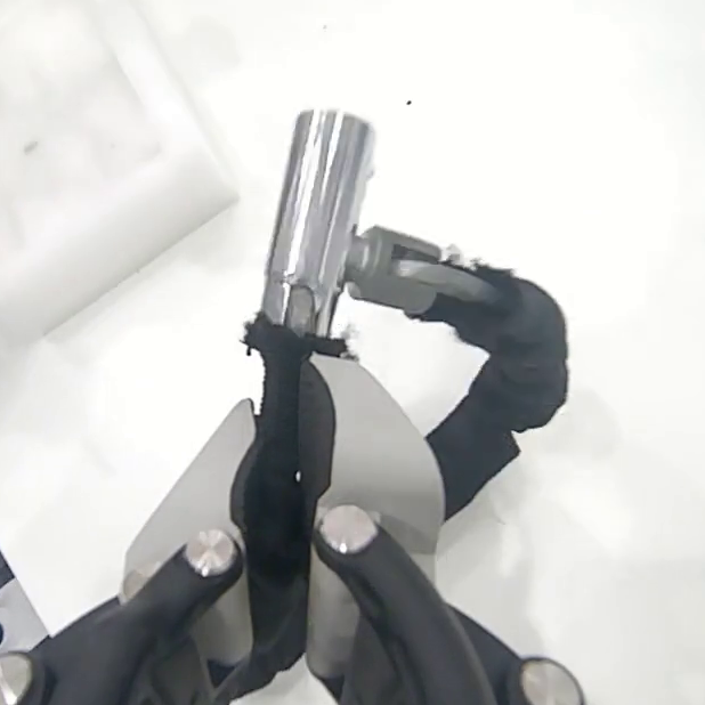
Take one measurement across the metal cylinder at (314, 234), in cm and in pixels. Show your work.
Physical span ≈ 4.9 cm
Edge pixels: (296, 330), (339, 112)
Apparent span = √((339 - 296)² + (330 - 112)²) = 222 px
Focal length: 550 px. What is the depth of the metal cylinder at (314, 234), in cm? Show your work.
Distance from the camera = focal length · physical span / apparent span = 550 · 4.9 / 222 = 12.1 cm
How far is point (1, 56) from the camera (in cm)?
39.0
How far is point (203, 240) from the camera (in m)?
0.324
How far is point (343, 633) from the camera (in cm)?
8.5
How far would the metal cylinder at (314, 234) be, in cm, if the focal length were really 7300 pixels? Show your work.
Distance from the camera = focal length · physical span / apparent span = 7300 · 4.9 / 222 = 161.1 cm
